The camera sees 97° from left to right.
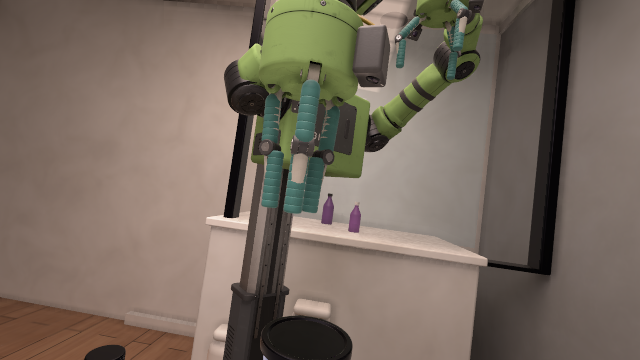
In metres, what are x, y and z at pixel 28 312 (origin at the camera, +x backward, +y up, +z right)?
(-2.148, -1.009, -2.221)

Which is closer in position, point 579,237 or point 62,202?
point 579,237

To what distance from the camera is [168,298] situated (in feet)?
7.22

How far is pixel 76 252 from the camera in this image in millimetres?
2287

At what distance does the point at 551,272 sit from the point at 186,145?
8.079 feet

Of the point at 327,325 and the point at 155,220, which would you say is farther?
the point at 155,220

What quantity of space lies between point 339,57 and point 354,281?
127.2 centimetres

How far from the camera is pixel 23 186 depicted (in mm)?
2363

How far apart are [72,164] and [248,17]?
6.215 feet

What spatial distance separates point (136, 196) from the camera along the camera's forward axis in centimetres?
227.4

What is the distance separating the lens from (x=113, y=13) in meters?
2.39

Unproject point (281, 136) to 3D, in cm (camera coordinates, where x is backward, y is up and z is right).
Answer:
(-63.9, 9.9, -8.7)

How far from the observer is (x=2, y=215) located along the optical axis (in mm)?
2362

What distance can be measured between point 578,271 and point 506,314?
1.929ft

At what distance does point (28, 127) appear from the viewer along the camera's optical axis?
239.4 centimetres

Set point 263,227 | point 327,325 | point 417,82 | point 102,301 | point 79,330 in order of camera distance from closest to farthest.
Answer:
point 327,325 → point 417,82 → point 263,227 → point 79,330 → point 102,301

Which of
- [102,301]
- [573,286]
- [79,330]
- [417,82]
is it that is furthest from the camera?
[102,301]

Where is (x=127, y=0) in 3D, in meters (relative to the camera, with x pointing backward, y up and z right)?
(-2.391, 1.522, -1.632)

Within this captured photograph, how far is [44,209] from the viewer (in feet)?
7.66

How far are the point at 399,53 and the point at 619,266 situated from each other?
119.6cm

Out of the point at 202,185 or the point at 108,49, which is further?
the point at 108,49

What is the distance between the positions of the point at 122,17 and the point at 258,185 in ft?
8.37

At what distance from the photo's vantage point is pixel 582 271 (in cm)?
116.1
